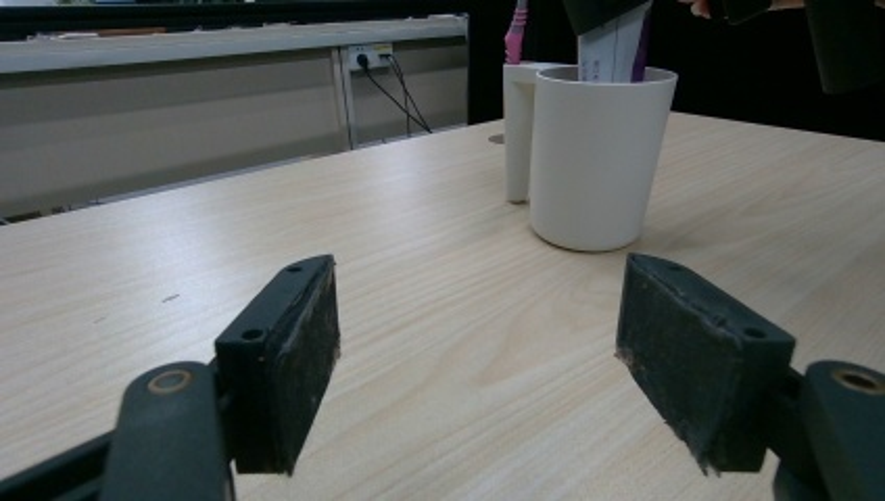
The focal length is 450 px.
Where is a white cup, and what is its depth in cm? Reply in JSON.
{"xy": [600, 120], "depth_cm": 23.2}
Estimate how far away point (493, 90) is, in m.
1.495
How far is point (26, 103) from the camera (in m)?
1.228
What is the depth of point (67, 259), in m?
0.291
